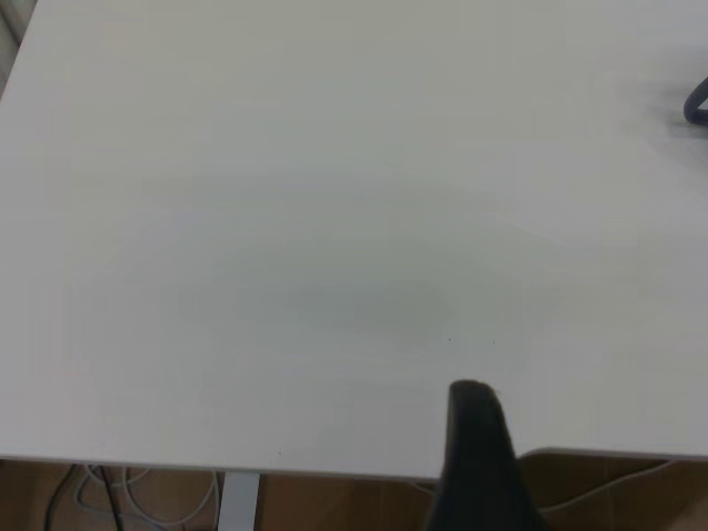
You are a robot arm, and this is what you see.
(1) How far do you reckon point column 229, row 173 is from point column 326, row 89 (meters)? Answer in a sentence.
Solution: In the real scene, point column 229, row 173 and point column 326, row 89 are separated by 0.117m, point to point.
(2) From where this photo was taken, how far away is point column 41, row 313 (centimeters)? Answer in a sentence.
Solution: Point column 41, row 313 is at a depth of 50.2cm.
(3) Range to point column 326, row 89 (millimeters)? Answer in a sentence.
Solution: The z-distance from the camera to point column 326, row 89 is 594mm.
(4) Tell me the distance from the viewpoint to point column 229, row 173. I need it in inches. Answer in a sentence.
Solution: The depth of point column 229, row 173 is 21.9in.
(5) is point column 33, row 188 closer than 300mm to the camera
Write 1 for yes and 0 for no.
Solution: 0
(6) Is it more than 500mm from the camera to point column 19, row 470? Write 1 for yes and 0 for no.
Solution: 1
